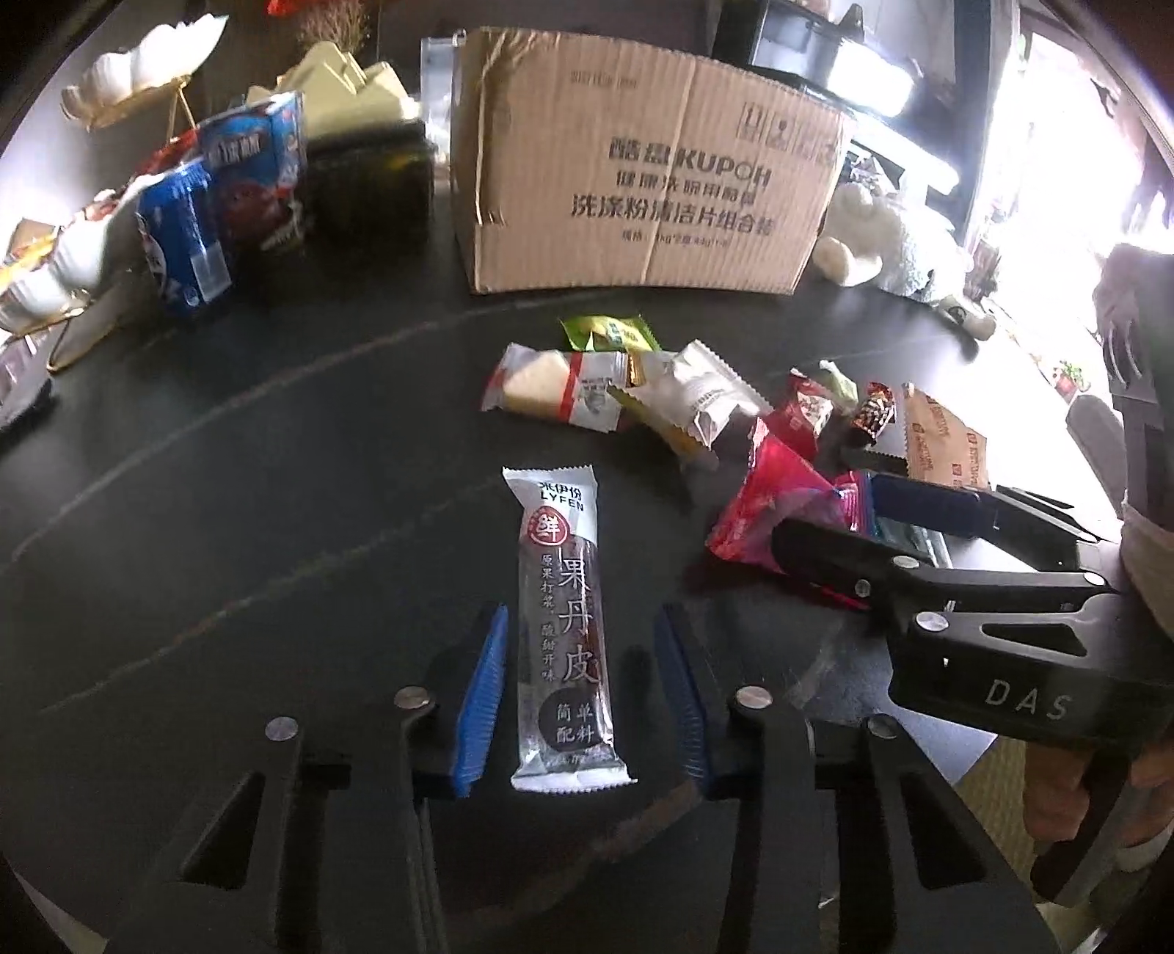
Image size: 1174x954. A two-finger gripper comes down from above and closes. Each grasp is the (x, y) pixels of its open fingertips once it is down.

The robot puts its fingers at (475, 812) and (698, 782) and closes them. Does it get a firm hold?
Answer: No

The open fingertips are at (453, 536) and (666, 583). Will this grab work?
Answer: Yes

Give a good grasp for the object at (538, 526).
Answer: [[481, 611], [633, 606]]

